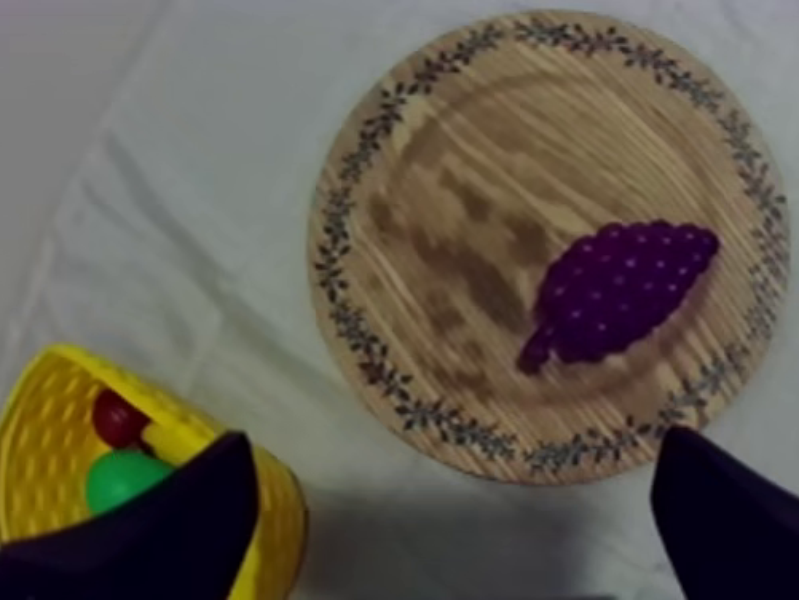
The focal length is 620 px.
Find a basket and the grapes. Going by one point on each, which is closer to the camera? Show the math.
Basket: at (42, 418), depth ≈ 39.2 cm
Grapes: at (619, 288), depth ≈ 35.3 cm
Compare the depths: 35.3 < 39.2
Answer: grapes
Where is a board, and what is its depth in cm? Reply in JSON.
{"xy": [434, 174], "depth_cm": 42.8}
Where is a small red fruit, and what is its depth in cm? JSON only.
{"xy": [120, 418], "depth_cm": 42.2}
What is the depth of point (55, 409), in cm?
39.8
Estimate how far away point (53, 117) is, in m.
0.463
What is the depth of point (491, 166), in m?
0.419
